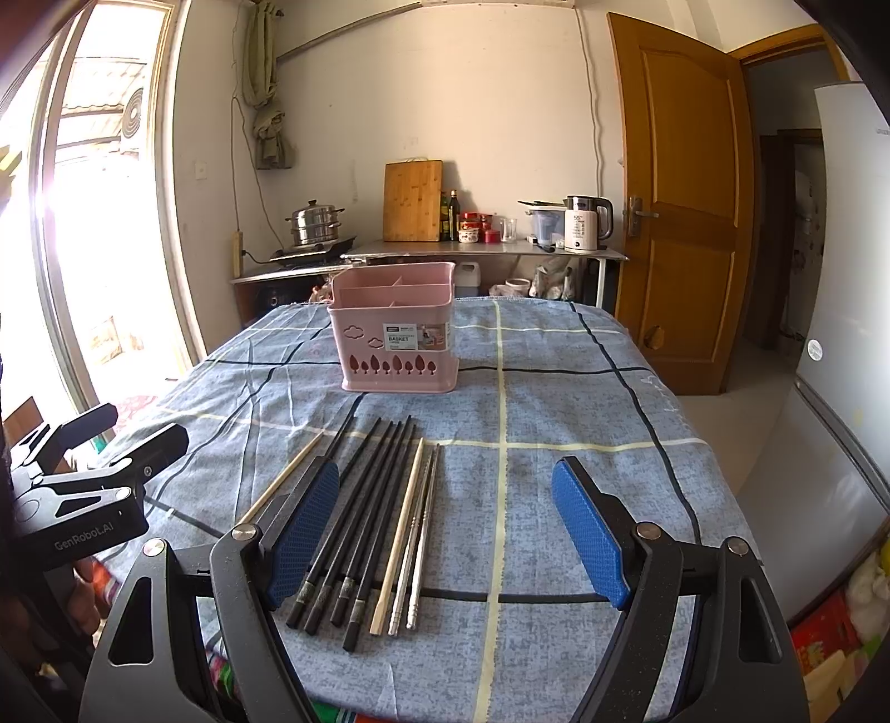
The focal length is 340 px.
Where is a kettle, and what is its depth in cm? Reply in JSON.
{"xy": [585, 234], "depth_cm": 119.1}
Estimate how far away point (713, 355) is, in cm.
141.2
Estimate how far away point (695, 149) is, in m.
0.963
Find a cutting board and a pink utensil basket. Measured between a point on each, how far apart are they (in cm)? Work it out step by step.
Cutting board: pixel (412, 187), depth ≈ 156.3 cm
Pink utensil basket: pixel (390, 315), depth ≈ 37.5 cm
Gap across the image ≈ 89.2 cm
Depth gap = 156.3 − 37.5 = 118.8 cm
Distance = √(gap across the image² + depth gap²) = √(89.2² + 118.8²) = 148.6 cm
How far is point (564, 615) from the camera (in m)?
0.165
